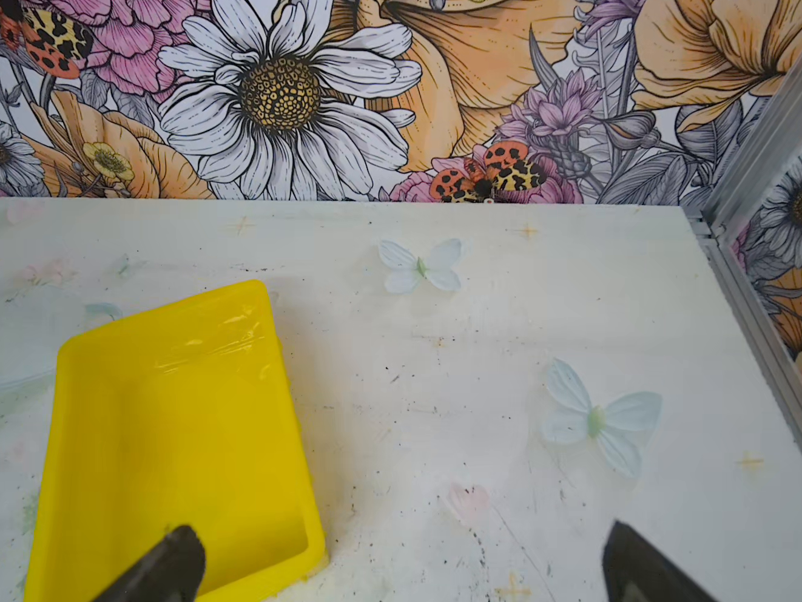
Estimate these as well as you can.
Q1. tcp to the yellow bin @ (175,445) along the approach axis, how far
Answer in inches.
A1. 8.7 in.

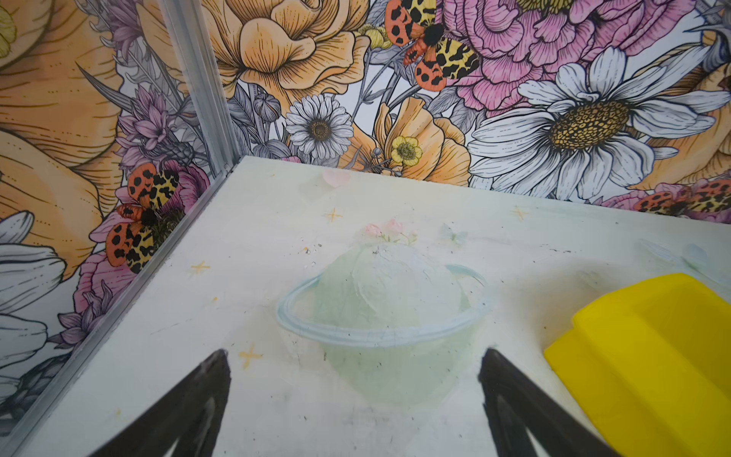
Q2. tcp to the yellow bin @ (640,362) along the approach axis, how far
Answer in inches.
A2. 3.2 in.

